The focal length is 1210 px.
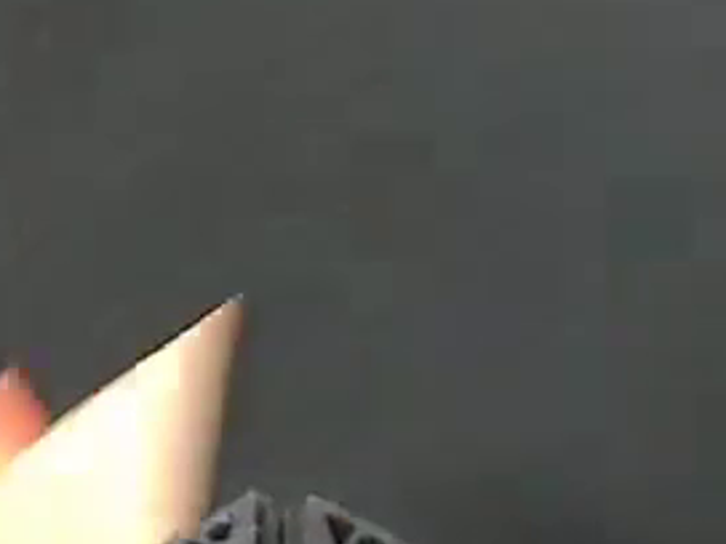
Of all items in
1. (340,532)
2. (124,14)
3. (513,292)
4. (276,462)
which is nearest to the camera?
(340,532)

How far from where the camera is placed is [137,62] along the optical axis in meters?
0.238

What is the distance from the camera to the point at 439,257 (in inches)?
8.77

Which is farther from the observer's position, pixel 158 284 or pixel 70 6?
pixel 70 6

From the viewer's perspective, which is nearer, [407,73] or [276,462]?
[276,462]

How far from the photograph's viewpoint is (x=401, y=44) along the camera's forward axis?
0.250 meters

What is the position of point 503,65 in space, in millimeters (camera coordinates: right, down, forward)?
(29, -42, 251)

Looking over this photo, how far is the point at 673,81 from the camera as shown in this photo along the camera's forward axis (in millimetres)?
254

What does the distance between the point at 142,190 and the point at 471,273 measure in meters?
0.061

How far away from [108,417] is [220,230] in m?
0.046

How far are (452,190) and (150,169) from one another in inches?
2.22

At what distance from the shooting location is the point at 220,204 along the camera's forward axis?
0.731 feet

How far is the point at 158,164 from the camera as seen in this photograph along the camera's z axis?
22.6 centimetres

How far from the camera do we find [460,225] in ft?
0.745

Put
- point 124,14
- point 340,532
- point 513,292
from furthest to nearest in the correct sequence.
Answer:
1. point 124,14
2. point 513,292
3. point 340,532

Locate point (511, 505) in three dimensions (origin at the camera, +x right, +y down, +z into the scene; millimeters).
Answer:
(24, 39, 197)

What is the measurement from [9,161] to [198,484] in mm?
72

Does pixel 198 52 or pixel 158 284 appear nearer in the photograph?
pixel 158 284

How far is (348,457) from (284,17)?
0.097m

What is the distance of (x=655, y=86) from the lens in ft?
0.830

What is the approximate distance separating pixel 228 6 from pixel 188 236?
5.6 cm

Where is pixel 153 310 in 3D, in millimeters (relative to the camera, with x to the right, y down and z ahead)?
(-36, 7, 208)

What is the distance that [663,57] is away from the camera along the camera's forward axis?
0.846 ft
